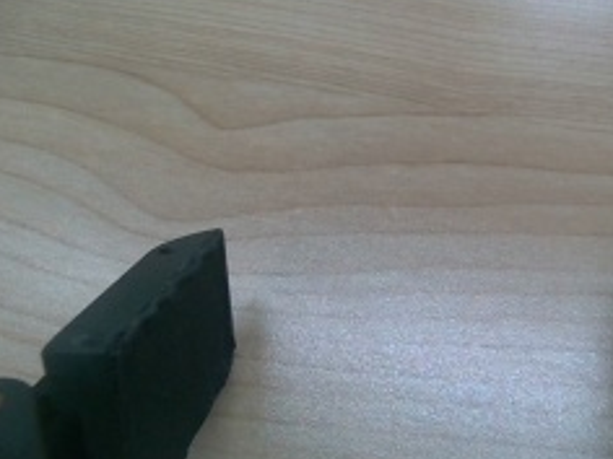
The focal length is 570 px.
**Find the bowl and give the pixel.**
Not in the image

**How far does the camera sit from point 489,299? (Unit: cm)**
10.4

